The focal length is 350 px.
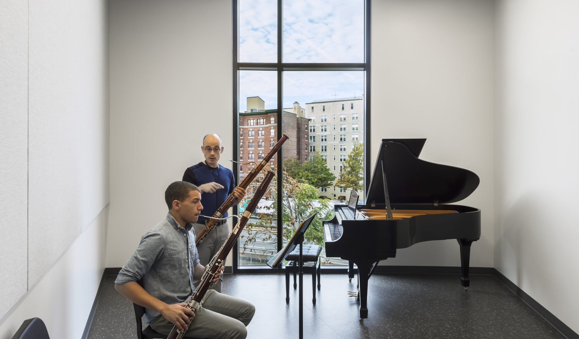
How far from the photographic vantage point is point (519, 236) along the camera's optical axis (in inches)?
146

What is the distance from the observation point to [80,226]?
243 centimetres

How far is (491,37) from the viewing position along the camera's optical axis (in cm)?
430

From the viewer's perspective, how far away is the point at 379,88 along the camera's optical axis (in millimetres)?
4371

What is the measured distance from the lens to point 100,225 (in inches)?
143

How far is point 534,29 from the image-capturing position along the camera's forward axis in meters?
3.43

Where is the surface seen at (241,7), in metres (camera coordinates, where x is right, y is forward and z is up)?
(-0.61, 4.44, 2.04)

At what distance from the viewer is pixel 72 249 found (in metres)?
2.36

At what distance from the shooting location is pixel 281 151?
4496mm

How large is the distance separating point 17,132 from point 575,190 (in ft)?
11.9

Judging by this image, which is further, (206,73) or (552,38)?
(206,73)

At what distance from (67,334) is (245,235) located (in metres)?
2.39

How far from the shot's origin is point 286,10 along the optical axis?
176 inches

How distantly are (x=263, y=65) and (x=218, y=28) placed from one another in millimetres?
694

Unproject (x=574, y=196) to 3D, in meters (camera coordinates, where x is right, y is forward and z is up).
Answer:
(2.28, 2.83, -0.21)

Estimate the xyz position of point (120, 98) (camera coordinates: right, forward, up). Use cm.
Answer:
(-201, 419, 84)

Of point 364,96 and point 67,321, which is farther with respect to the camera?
point 364,96

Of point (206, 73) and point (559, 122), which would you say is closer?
point (559, 122)

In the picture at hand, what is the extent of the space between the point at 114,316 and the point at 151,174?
166cm

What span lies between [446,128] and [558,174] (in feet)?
4.77

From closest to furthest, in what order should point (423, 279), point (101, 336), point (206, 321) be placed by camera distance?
point (206, 321)
point (101, 336)
point (423, 279)

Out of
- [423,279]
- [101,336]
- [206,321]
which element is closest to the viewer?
[206,321]

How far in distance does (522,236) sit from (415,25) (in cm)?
270
